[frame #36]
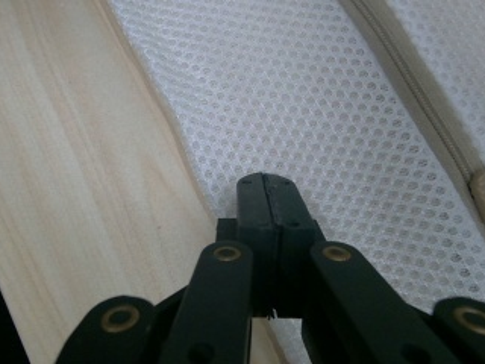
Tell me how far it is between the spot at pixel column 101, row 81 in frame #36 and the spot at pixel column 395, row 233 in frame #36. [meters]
0.115 meters.
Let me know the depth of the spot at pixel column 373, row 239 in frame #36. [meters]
0.107 meters.
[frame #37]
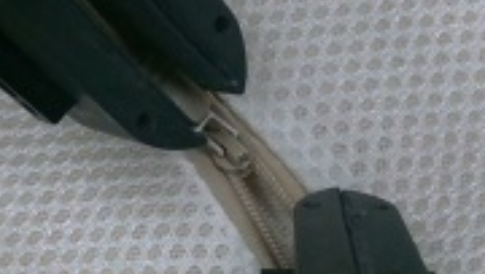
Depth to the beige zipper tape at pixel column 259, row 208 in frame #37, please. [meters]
0.114 meters.
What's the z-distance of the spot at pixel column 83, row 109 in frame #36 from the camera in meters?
0.118 meters.
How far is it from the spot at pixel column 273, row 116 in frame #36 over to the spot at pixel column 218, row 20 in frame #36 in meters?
0.041 meters.
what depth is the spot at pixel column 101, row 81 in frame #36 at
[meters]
0.119 meters.
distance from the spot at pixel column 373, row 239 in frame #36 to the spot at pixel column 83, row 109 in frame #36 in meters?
0.110 meters.
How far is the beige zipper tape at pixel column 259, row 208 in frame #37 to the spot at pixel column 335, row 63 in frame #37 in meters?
0.034 meters.
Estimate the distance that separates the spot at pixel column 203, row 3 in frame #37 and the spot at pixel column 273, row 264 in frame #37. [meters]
0.046 meters.
